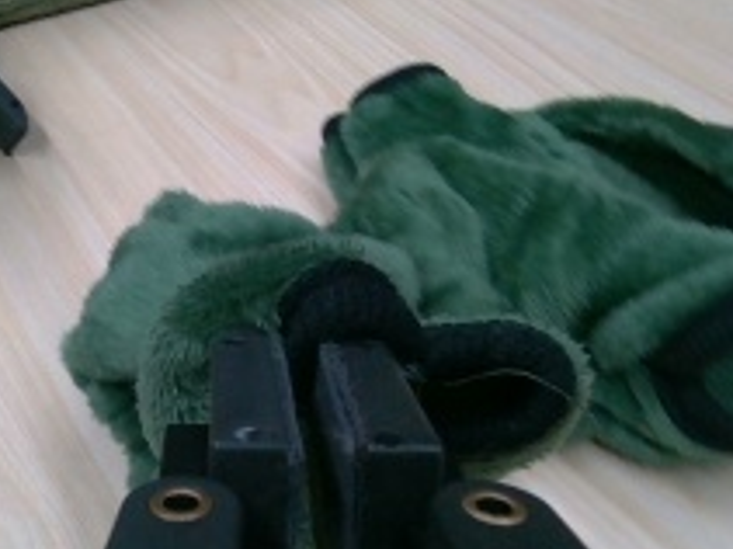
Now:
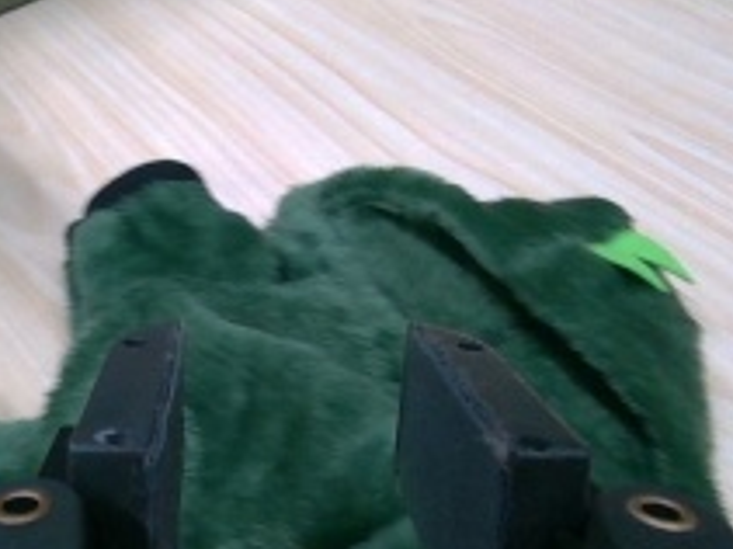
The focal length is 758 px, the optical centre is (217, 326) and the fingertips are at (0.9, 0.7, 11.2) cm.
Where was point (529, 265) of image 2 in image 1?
out of view
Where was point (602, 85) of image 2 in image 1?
out of view
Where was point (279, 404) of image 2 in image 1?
[566, 204]
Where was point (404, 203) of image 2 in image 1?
[614, 123]
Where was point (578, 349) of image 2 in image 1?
out of view
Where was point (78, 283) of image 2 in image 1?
[347, 150]
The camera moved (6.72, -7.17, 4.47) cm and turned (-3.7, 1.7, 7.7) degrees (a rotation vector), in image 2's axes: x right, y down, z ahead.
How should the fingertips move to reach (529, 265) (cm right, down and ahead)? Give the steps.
Match in image 1: out of view, so can't triangulate
Depth by eye ~ 17.8 cm
Right of the camera = (x - centre x) * depth / focal length = (529 - 217) * 17.8 / 758 = 7.3 cm
Down from the camera = (y - centre y) * depth / focal length = (265 - 326) * 17.8 / 758 = -1.4 cm
From the fingertips = (right, down, depth) - fingertips = (7.3, -1.4, 17.8) - (0.9, 0.7, 11.2) = (6.4, -2.1, 6.6) cm
Between the fingers? no
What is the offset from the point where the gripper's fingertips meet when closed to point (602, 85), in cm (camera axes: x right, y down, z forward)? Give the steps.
Match in image 1: out of view, so can't triangulate
Depth by eye ~ 28.0 cm
Right of the camera = (x - centre x) * depth / focal length = (602 - 217) * 28.0 / 758 = 14.2 cm
Down from the camera = (y - centre y) * depth / focal length = (85 - 326) * 28.0 / 758 = -8.9 cm
From the fingertips = (right, down, depth) - fingertips = (14.2, -8.9, 28.0) - (0.9, 0.7, 11.2) = (13.3, -9.6, 16.8) cm
Between the fingers? no
